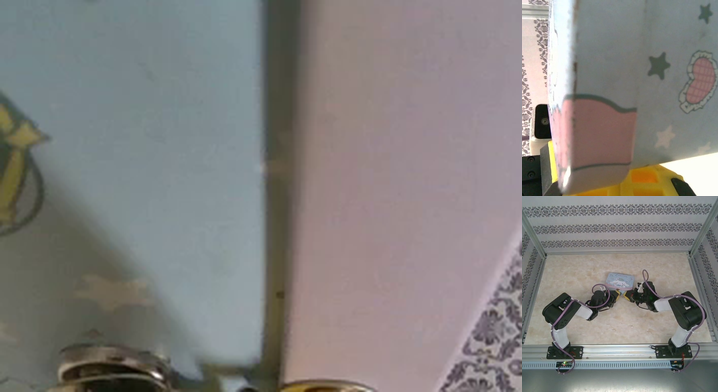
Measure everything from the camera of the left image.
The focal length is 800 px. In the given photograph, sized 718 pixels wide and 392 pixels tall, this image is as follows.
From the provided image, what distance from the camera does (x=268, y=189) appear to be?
0.058 metres

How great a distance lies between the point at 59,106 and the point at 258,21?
14mm

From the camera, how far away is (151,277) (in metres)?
0.067

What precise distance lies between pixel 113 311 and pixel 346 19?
0.038m

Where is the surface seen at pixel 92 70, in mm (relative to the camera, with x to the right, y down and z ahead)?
(-10, -8, 48)

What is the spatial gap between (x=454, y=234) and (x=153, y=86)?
26mm

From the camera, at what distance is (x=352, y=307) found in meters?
0.069

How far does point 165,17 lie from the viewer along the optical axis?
46mm

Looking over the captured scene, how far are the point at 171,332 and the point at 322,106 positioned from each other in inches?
1.27

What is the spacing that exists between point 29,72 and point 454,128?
0.087 ft

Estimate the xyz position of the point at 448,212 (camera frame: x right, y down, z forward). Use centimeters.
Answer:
(1.3, 0.1, 6.0)

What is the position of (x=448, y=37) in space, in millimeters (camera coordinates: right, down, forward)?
(10, -9, 47)

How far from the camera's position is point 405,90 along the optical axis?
1.98 inches

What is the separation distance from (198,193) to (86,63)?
14 millimetres

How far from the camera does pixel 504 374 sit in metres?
0.695

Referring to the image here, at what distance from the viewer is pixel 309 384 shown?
0.267 feet

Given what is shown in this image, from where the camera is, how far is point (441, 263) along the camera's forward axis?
0.064 m

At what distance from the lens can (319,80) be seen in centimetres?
5.0
